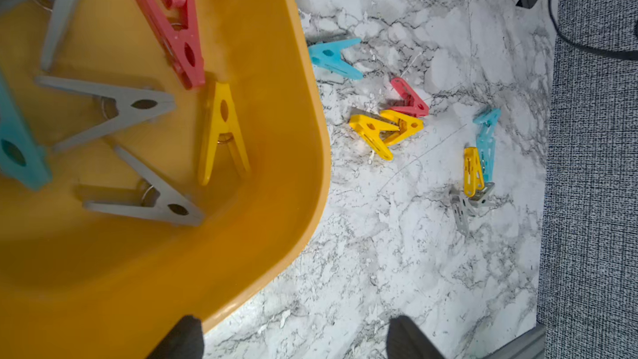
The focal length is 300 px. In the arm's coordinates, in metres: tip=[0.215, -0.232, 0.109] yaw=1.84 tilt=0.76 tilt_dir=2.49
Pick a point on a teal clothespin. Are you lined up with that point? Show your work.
Teal clothespin: at (6, 143)
Going straight down, the gripper lands at: (237, 288)
Error right in the picture ≈ -0.074 m
Error up in the picture ≈ 0.057 m
Picture right, in the arm's axes = (cos(yaw), sin(yaw)) = (cos(1.84), sin(1.84)) = (-0.266, 0.964)
Picture up, in the arm's axes = (-sin(yaw), cos(yaw)) = (-0.964, -0.266)
Move = error right × picture right + error up × picture up = -0.074 × (-0.266, 0.964) + 0.057 × (-0.964, -0.266) = (-0.035, -0.086) m
Goal = tip + move = (0.215, -0.232) + (-0.035, -0.086) = (0.180, -0.318) m
Length of the move = √((-0.035)² + (-0.086)²) = 0.093 m
Lined up (within 0.02 m)? 0.093 ≥ 0.02, so no
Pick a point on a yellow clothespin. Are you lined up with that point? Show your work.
Yellow clothespin: at (222, 121)
Going straight down, the gripper lands at: (237, 288)
Error right in the picture ≈ 0.017 m, ignoring height (the point only appears left of the landing spot because of the viewpoint)
Error up in the picture ≈ 0.068 m
Picture right, in the arm's axes = (cos(yaw), sin(yaw)) = (cos(1.84), sin(1.84)) = (-0.266, 0.964)
Picture up, in the arm's axes = (-sin(yaw), cos(yaw)) = (-0.964, -0.266)
Move = error right × picture right + error up × picture up = 0.017 × (-0.266, 0.964) + 0.068 × (-0.964, -0.266) = (-0.070, -0.002) m
Goal = tip + move = (0.215, -0.232) + (-0.070, -0.002) = (0.145, -0.234) m
Length of the move = √((-0.070)² + (-0.002)²) = 0.070 m
Lined up (within 0.02 m)? 0.070 ≥ 0.02, so no
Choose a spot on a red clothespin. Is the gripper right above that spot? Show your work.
Red clothespin: at (415, 108)
Going straight down, the gripper lands at: (237, 288)
Error right in the picture ≈ 0.207 m
Error up in the picture ≈ 0.087 m
Picture right, in the arm's axes = (cos(yaw), sin(yaw)) = (cos(1.84), sin(1.84)) = (-0.266, 0.964)
Picture up, in the arm's axes = (-sin(yaw), cos(yaw)) = (-0.964, -0.266)
Move = error right × picture right + error up × picture up = 0.207 × (-0.266, 0.964) + 0.087 × (-0.964, -0.266) = (-0.139, 0.176) m
Goal = tip + move = (0.215, -0.232) + (-0.139, 0.176) = (0.076, -0.056) m
Length of the move = √((-0.139)² + 0.176²) = 0.224 m
Lined up (within 0.02 m)? 0.224 ≥ 0.02, so no
